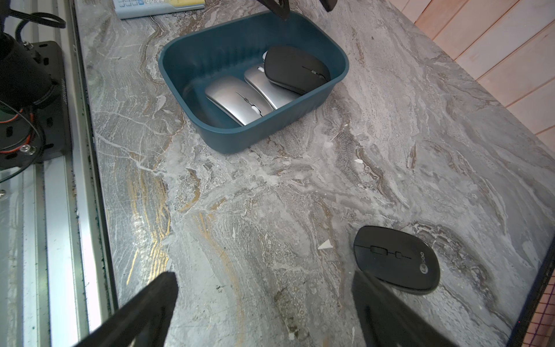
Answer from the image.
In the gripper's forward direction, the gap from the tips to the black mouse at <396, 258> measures 8.9 cm.
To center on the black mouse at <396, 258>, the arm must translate right.
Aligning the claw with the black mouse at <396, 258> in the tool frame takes 14.1 cm to the right and 8.6 cm down.
